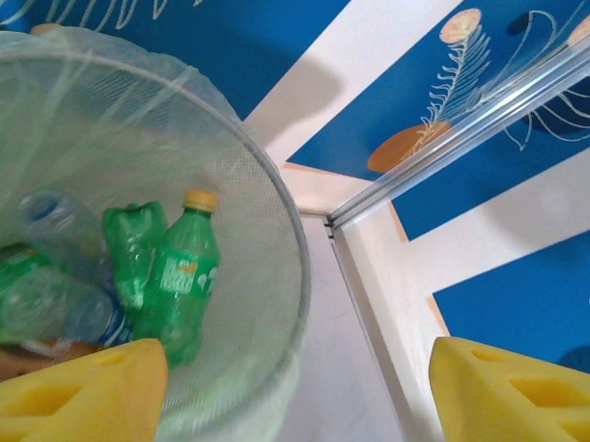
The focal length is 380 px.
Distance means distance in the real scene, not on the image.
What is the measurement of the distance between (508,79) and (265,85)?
405mm

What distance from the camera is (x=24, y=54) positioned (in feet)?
0.739

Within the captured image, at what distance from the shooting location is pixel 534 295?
2.019 feet

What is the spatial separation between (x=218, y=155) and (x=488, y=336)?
22.82 inches

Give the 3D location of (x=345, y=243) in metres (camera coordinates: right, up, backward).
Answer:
(0.117, -0.052, -0.887)

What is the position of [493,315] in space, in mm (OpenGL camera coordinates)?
(344, -163, -657)

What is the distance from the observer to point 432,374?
0.309 feet

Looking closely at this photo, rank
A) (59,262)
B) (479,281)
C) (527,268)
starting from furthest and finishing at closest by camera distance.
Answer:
1. (479,281)
2. (527,268)
3. (59,262)

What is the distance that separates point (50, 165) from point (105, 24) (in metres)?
0.135

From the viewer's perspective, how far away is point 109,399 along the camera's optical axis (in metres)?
0.069

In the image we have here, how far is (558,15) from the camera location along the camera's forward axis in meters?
0.498

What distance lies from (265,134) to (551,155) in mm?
460

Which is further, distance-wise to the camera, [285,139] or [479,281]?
[479,281]

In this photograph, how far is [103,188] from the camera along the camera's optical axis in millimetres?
365

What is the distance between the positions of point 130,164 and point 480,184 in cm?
59.0

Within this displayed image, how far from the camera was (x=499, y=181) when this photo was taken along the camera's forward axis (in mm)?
660

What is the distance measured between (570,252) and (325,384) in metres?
0.437

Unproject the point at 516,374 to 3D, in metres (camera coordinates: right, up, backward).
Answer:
(0.041, -0.029, -0.071)

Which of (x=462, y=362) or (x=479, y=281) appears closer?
(x=462, y=362)

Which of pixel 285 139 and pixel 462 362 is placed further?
pixel 285 139

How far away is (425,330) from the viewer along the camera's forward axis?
74.6cm

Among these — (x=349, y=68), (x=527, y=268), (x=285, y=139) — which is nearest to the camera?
(x=349, y=68)

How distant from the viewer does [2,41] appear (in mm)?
216
